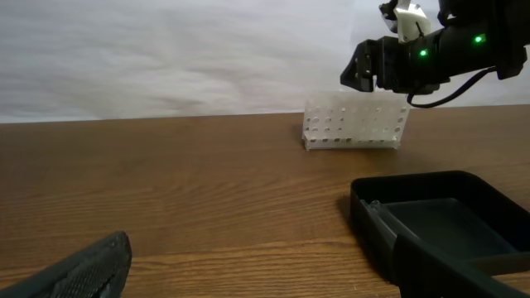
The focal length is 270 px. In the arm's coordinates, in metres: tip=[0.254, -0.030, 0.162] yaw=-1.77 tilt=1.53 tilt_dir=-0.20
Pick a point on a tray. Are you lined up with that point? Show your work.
Tray: pixel (439, 223)
Spot straight below the gripper: below the picture
Error right in the picture ≈ 0.221 m
Error up in the picture ≈ 0.199 m
Picture right, in the arm's axes = (cos(yaw), sin(yaw)) = (cos(-1.77), sin(-1.77)) = (-0.198, -0.980)
Picture up, in the arm's axes = (-sin(yaw), cos(yaw)) = (0.980, -0.198)
Move = error right · picture right + error up · picture up = 0.221 · (-0.198, -0.980) + 0.199 · (0.980, -0.198) = (0.151, -0.256) m
Goal = tip + move = (0.254, -0.030) + (0.151, -0.256) = (0.405, -0.286) m
Length of the move = √(0.151² + (-0.256)²) = 0.297 m
Lined up (within 0.02 m)? 0.297 ≥ 0.02, so no
